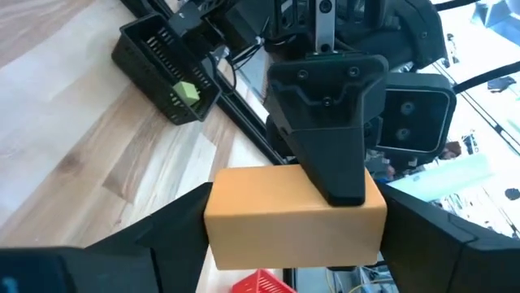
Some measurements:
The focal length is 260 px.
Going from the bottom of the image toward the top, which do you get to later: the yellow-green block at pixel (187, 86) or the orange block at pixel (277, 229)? the yellow-green block
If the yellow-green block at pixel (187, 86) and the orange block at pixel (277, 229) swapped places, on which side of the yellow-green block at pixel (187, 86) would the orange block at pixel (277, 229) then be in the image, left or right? left
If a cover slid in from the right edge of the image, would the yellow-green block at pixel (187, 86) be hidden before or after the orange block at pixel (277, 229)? after
